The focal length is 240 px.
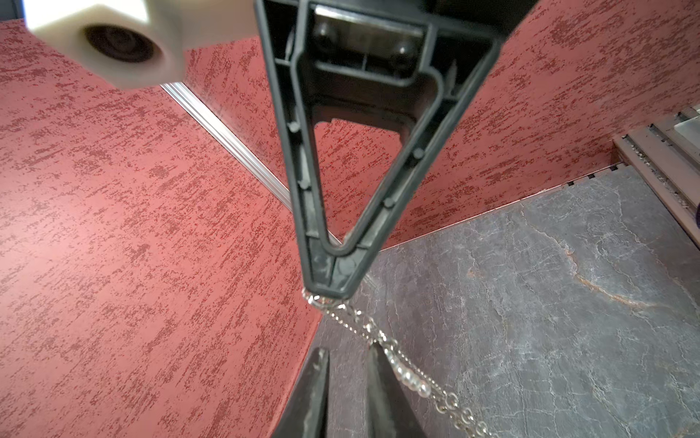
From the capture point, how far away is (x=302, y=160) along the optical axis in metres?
0.073

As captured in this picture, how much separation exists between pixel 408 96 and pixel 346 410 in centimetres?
54.2

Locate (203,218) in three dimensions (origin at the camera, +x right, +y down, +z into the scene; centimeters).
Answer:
(-37.1, 0.3, 63.4)

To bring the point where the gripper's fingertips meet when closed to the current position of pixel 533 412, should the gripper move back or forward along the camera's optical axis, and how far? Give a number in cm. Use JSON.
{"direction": "forward", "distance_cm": 19.1}

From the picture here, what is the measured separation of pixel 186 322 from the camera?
54.1 centimetres

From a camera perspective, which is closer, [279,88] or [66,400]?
[279,88]

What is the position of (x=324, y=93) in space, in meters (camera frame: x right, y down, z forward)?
(-0.008, -0.038, 0.081)

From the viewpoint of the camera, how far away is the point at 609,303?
1.000ft

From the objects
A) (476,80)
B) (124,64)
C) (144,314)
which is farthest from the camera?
(144,314)

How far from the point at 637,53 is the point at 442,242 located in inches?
16.45

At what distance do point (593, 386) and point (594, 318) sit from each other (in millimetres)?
77

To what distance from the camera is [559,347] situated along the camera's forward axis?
309 millimetres

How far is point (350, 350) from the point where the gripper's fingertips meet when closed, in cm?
52.2

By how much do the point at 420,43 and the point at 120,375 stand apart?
0.657 metres

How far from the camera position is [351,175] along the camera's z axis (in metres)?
0.692

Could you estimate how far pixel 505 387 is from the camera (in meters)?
0.321

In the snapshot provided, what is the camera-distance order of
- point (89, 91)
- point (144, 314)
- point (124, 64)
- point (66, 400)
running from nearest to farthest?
point (124, 64), point (66, 400), point (144, 314), point (89, 91)

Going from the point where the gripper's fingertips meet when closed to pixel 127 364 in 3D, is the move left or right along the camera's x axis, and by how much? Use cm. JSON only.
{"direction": "left", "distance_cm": 41.1}

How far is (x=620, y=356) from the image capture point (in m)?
0.269

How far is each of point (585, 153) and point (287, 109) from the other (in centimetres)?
63.3

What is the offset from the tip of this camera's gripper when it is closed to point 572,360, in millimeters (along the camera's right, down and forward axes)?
(269, 109, 198)

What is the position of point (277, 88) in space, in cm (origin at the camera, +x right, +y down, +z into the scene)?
(-1.9, -3.3, 6.7)

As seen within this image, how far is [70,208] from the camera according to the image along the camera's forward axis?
471 mm

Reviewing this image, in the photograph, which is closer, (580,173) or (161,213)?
(580,173)

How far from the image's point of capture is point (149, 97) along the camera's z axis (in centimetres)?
64.1

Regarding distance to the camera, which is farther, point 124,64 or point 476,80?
point 124,64

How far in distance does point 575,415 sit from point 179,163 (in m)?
0.845
